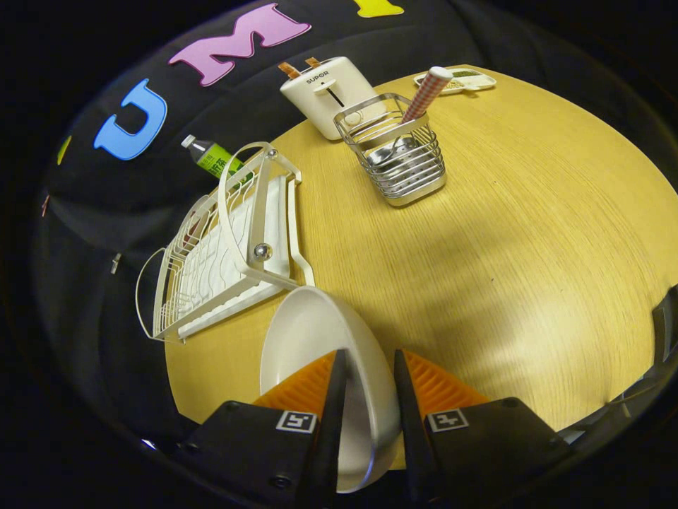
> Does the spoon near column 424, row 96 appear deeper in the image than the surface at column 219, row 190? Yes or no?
no
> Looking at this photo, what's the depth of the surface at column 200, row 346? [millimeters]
Roughly 341 millimeters from the viewpoint.
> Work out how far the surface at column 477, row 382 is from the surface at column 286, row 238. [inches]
Just about 10 inches.
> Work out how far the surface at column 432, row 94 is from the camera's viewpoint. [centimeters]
Roughly 10 centimeters.
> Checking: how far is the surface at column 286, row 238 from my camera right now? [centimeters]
Roughly 28 centimeters from the viewpoint.
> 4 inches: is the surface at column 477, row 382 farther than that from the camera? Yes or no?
yes
